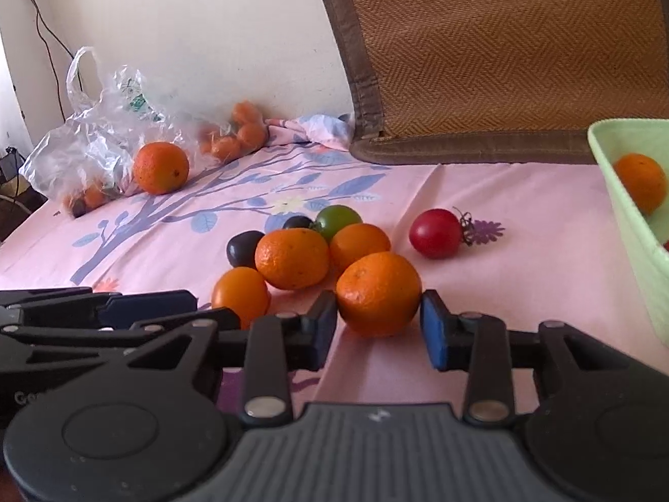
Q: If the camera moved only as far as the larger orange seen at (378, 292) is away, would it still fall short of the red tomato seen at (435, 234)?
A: yes
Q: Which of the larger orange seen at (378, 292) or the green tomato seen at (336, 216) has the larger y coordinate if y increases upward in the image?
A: the green tomato
